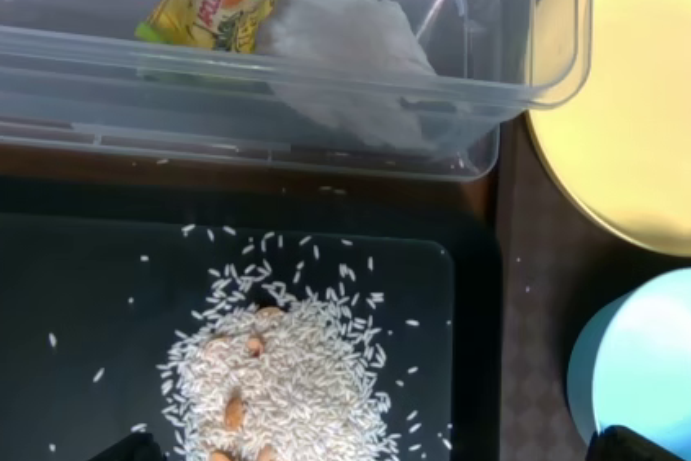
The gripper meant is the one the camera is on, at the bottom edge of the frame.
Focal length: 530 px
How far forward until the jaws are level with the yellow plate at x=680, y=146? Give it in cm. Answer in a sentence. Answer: The axial distance from the jaws to the yellow plate at x=680, y=146 is 24.3 centimeters.
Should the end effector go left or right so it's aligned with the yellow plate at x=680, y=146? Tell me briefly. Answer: The yellow plate at x=680, y=146 lies to the gripper's right.
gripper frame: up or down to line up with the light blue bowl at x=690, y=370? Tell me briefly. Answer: Move down.
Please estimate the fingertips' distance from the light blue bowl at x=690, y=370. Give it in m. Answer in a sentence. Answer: The gap between the jaw tips and the light blue bowl at x=690, y=370 is about 0.269 meters.
